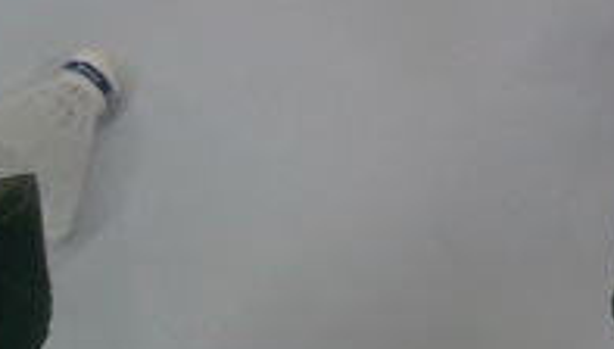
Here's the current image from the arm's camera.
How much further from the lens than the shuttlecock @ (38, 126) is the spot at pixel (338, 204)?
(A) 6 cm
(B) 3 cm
(A)
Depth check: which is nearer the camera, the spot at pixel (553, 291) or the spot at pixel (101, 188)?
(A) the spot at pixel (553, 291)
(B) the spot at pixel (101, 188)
(B)
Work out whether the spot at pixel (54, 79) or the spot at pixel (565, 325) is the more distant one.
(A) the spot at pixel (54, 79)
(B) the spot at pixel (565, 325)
(B)
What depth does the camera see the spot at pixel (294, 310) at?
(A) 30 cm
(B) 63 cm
(A)
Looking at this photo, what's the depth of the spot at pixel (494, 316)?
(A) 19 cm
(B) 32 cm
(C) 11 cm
(B)
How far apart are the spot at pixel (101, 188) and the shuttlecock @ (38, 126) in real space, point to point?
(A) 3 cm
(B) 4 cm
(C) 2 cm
(B)
